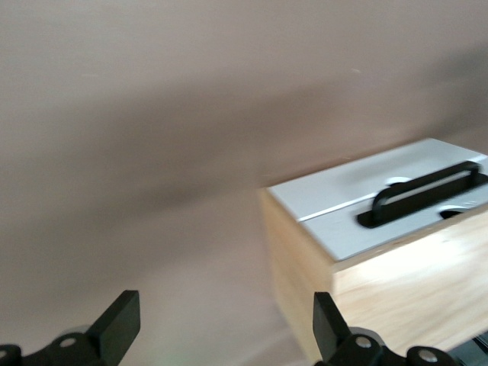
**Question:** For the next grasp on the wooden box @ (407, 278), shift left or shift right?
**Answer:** right

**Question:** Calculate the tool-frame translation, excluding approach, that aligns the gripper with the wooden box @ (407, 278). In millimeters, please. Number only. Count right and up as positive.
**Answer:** 192, -56

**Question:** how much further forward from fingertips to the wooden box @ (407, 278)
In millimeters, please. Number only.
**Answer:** 162

